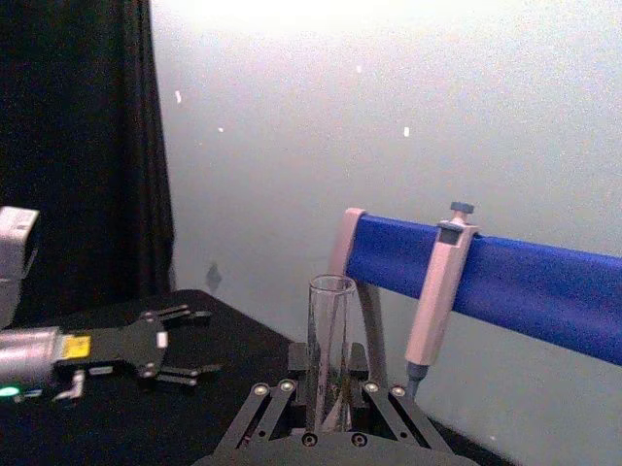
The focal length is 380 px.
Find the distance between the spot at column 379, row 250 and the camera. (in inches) 15.3
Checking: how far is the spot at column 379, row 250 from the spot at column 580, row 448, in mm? 281
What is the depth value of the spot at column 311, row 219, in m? 0.631
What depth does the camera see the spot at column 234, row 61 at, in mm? 723
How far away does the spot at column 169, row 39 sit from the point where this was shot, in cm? 88.8
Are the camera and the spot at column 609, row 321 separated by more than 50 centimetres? No
